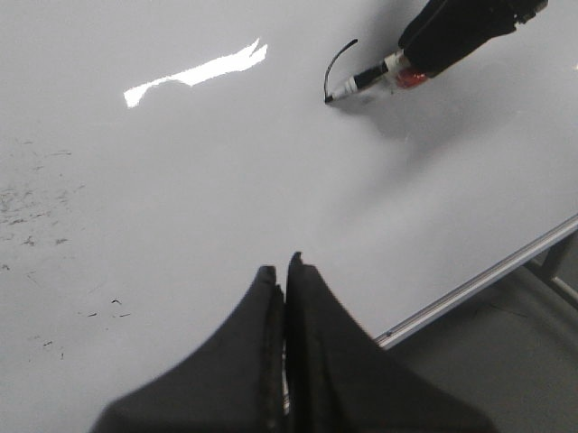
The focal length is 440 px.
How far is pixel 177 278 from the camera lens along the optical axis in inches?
14.39

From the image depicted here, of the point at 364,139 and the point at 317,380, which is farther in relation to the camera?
the point at 364,139

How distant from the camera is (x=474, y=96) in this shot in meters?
0.431

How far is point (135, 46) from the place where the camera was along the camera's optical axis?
327 mm

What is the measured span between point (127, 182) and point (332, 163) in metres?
0.173

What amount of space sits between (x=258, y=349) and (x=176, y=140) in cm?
29.8

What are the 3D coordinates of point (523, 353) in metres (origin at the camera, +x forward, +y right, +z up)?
(1.113, 0.582, -0.391)

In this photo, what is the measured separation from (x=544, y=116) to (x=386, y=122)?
0.181m

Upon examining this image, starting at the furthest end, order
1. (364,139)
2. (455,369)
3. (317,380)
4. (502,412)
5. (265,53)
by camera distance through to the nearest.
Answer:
(455,369) → (502,412) → (364,139) → (265,53) → (317,380)

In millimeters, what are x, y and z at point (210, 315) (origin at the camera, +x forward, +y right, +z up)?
(380, -68, -102)

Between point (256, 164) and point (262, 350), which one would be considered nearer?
point (262, 350)

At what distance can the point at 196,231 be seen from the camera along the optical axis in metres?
0.365

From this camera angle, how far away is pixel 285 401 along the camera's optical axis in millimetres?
71

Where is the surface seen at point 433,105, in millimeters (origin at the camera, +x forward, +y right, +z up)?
(420, 136, 85)

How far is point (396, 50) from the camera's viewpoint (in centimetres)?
39.9

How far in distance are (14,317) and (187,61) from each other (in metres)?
0.228

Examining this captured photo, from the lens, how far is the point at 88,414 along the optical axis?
35.9 cm

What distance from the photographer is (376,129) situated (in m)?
0.405

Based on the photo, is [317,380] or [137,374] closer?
[317,380]

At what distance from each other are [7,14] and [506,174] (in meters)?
0.451

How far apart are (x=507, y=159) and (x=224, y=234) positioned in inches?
11.68

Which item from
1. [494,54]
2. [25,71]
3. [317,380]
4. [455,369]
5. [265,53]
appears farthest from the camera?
[455,369]

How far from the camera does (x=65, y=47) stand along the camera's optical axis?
0.311 m
